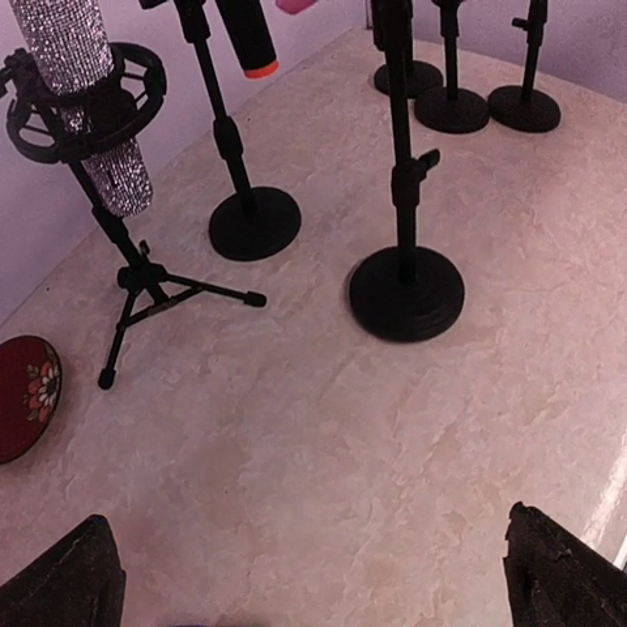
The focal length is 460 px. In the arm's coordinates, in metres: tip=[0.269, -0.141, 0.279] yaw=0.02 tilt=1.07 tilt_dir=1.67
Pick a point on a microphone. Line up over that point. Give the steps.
Microphone: pixel (263, 64)
Going straight down, the gripper lands at: (363, 580)
Gap right in the picture ~ -0.042 m
Gap up in the picture ~ 0.369 m
Picture right, in the arm's axes = (cos(yaw), sin(yaw)) = (cos(0.02), sin(0.02)) = (1.000, 0.020)
Picture up, in the arm's axes = (-sin(yaw), cos(yaw)) = (-0.020, 1.000)
Move = gap right * picture right + gap up * picture up = -0.042 * (1.000, 0.020) + 0.369 * (-0.020, 1.000) = (-0.049, 0.368) m
Goal = tip + move = (0.269, -0.141) + (-0.049, 0.368) = (0.220, 0.227) m
Distance to move = sqrt((-0.049)**2 + 0.368**2) = 0.371 m
Lined up to begin with (within 0.02 m)? 0.371 >= 0.02, so no
